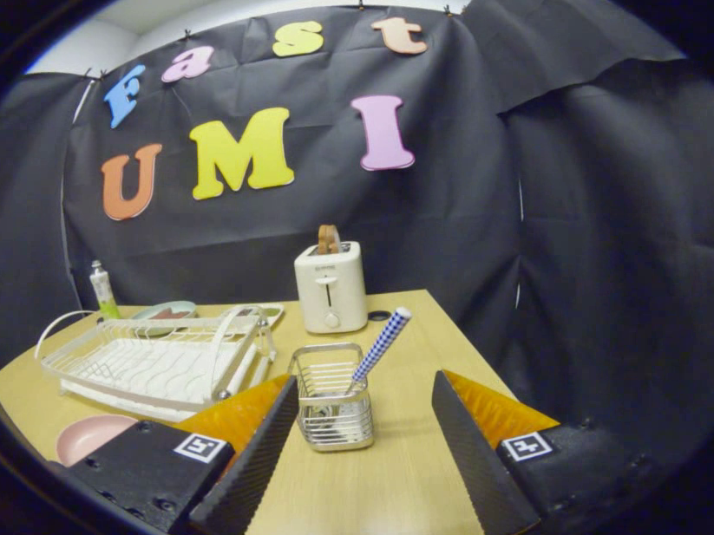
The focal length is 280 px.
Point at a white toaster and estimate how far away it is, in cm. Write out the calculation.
Pixel: (330, 286)
Endpoints: (297, 289), (363, 280)
Span in pixels = sqrt((363 - 297)**2 + (289 - 280)**2) = 67 px
Physical span ~ 12.3 cm
Distance from the camera = focal length * physical span / span in pixels = 280 * 12.3 / 67 = 51.4 cm
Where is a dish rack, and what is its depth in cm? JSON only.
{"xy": [160, 366], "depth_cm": 35.7}
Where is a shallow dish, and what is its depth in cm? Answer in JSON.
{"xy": [165, 311], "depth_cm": 65.0}
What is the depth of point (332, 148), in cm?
78.0
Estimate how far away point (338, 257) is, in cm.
49.2
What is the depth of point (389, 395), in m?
0.315
